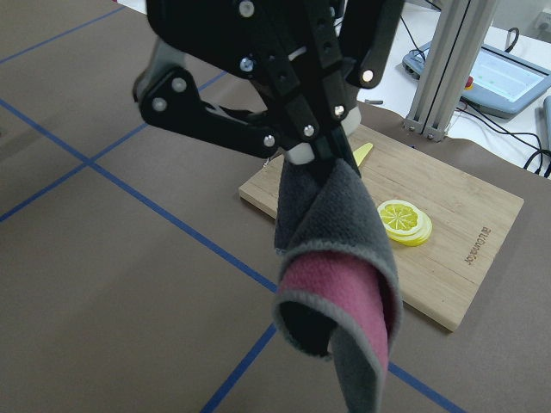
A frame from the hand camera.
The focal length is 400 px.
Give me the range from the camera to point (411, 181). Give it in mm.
I'd say 580 mm.
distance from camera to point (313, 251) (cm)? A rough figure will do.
Its depth is about 18 cm.
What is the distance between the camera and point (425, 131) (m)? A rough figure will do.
The camera is 0.65 m from point (425, 131).
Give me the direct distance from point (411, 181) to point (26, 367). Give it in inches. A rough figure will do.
approx 21 in
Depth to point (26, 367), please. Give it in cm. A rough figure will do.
42 cm or so.
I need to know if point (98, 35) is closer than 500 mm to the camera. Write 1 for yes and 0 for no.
0
